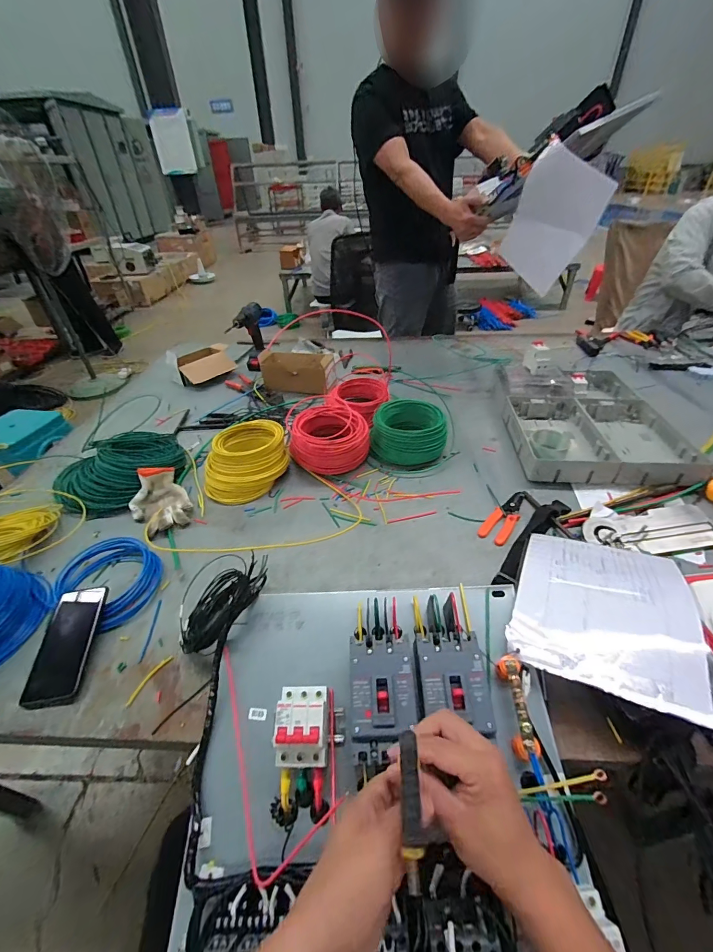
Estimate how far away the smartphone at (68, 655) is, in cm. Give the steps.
Edge pixels: (90, 588), (44, 708)
Actual size across the view ≈ 18.9 cm
Size in the image = √((90 − 44)² + (708 − 588)²) = 129 px
Focal length ≈ 380 px
Depth = focal length × actual size / size in the image = 380 × 18.9 / 129 = 55.7 cm
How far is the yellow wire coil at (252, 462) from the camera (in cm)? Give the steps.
Edge pixels: (204, 462), (289, 462)
Actual size across the view ≈ 19.6 cm
Size in the image = 289 − 204 = 85 px
Depth = focal length × actual size / size in the image = 380 × 19.6 / 85 = 87.6 cm
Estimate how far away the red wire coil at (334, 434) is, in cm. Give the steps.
Edge pixels: (288, 440), (370, 440)
Actual size across the view ≈ 19.6 cm
Size in the image = 370 − 288 = 82 px
Depth = focal length × actual size / size in the image = 380 × 19.6 / 82 = 90.8 cm
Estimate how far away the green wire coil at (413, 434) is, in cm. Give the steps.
Edge pixels: (370, 433), (447, 433)
Actual size across the view ≈ 18.6 cm
Size in the image = 447 − 370 = 77 px
Depth = focal length × actual size / size in the image = 380 × 18.6 / 77 = 91.8 cm
